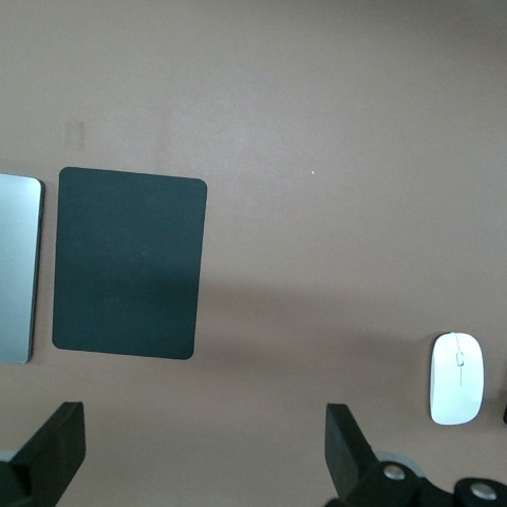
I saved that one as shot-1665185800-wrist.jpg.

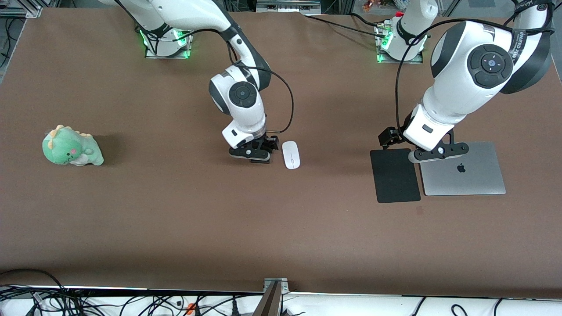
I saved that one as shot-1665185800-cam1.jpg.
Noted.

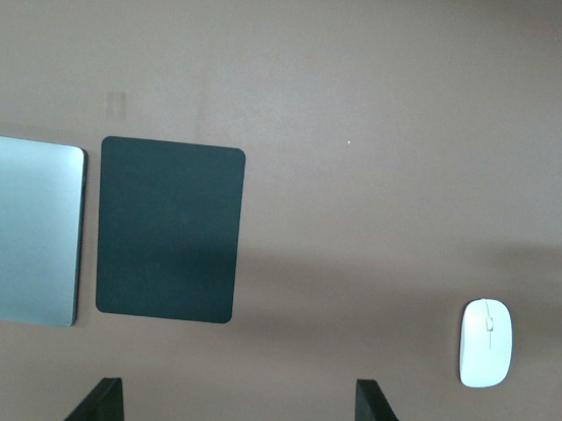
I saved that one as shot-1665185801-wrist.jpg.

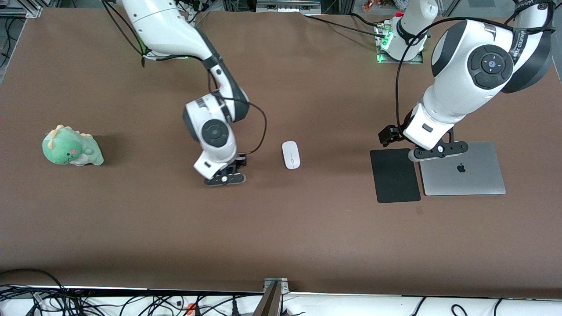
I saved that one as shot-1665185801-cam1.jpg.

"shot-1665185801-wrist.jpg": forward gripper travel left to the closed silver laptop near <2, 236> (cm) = 28.3
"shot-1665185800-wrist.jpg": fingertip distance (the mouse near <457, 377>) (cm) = 41.2
